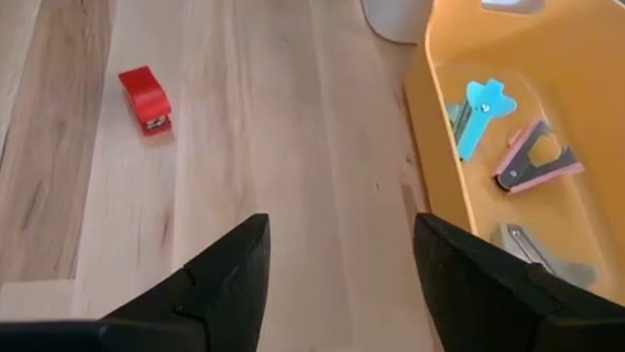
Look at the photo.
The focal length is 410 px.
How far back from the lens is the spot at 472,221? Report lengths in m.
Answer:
0.199 m
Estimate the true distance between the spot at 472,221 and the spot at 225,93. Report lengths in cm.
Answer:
16.2 cm
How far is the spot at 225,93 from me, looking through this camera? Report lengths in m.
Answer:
0.257 m
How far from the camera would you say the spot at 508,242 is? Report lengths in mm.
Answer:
238 mm
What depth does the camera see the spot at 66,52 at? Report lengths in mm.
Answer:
242 mm
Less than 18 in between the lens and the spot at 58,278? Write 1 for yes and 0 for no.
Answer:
1
